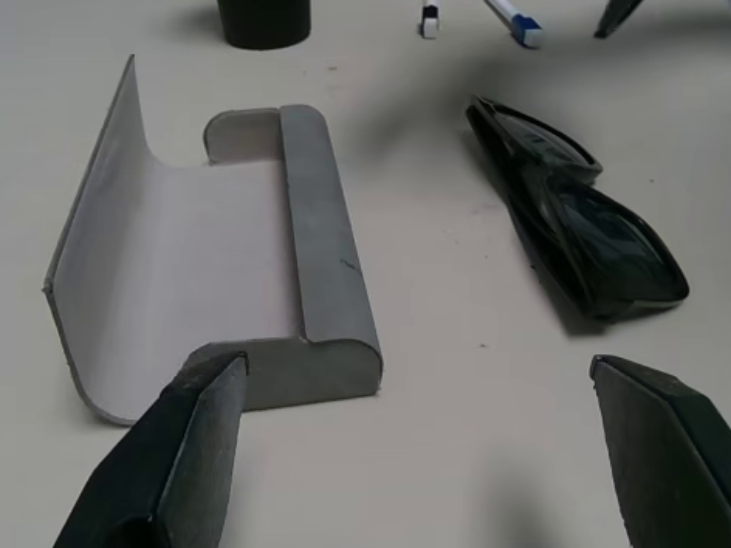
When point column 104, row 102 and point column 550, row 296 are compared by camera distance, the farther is point column 104, row 102.
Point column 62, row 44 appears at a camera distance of 428 millimeters.
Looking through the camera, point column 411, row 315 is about 206 millimeters away.
